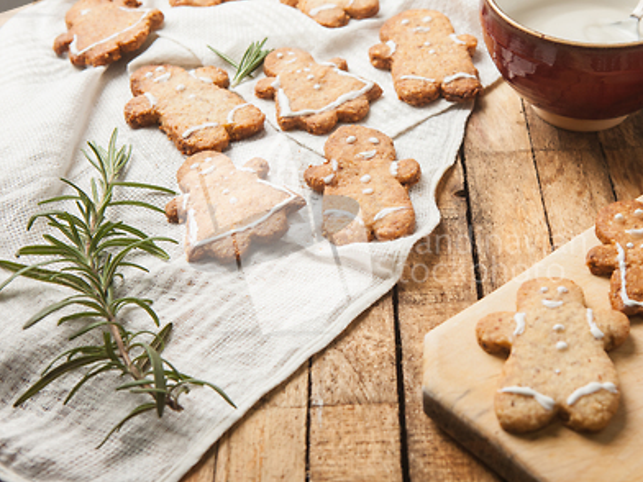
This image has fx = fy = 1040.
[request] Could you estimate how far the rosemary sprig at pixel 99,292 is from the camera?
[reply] 20.7 inches
